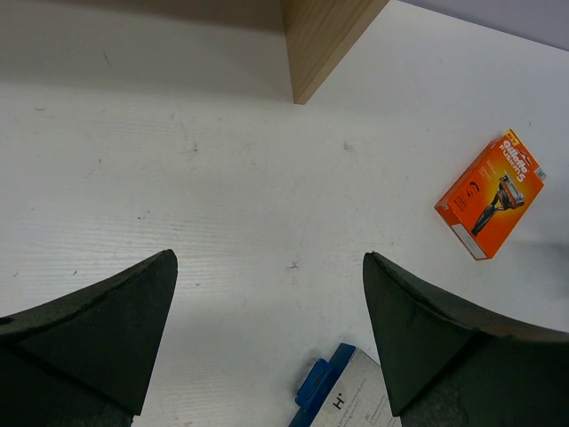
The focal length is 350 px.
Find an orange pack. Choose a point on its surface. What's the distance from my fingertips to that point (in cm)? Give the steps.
Where the fingertips would meet: at (270, 257), depth ≈ 14.9 cm
Orange pack: at (491, 196), depth ≈ 48.8 cm
Ahead = object depth - fingertip depth = 48.8 - 14.9 = 33.9 cm
Right of the fingertips ≈ 29.8 cm
Down from the fingertips ≈ -4.7 cm
Straight-line distance = √(ahead² + right² + down²) = √(33.9² + 29.8² + (-4.7)²) = 45.4 cm
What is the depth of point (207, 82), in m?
0.404
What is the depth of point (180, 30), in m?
0.405
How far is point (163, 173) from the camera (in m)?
0.367
